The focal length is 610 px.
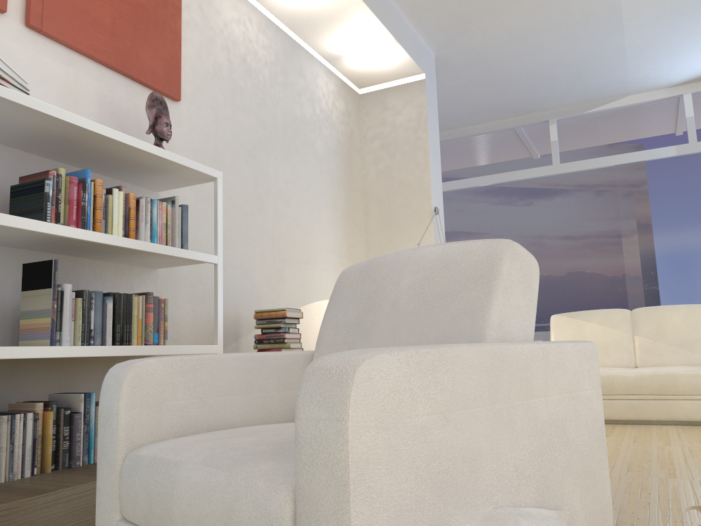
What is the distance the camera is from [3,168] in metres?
2.64

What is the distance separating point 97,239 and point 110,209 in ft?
0.69

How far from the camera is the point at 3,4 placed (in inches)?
105

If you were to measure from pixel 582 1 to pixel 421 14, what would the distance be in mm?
1420

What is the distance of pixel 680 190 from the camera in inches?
281

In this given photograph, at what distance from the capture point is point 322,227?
205 inches

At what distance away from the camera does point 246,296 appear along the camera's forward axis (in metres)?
4.14

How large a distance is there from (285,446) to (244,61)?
3728 mm

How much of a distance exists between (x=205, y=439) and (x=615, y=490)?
1.78 metres

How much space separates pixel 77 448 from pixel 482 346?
6.21 ft

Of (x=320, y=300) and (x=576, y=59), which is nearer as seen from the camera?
(x=320, y=300)

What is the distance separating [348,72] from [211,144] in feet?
7.72

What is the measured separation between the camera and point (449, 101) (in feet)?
24.5

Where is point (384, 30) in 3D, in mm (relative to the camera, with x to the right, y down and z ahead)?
(285, -1954, 5104)

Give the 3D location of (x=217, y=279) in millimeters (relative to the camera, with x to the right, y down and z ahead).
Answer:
(-694, 84, 3166)

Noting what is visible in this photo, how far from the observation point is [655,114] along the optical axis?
7905 mm

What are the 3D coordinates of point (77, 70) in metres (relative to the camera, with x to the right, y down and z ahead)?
(-1.37, -0.96, 3.05)

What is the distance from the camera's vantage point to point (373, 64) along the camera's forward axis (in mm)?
5691

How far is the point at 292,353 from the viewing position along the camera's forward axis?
5.88ft

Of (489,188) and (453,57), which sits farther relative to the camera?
(489,188)

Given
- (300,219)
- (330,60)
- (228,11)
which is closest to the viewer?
(228,11)

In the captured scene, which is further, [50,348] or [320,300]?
[320,300]

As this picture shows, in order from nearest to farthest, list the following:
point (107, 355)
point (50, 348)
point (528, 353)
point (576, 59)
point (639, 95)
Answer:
point (528, 353) → point (50, 348) → point (107, 355) → point (576, 59) → point (639, 95)
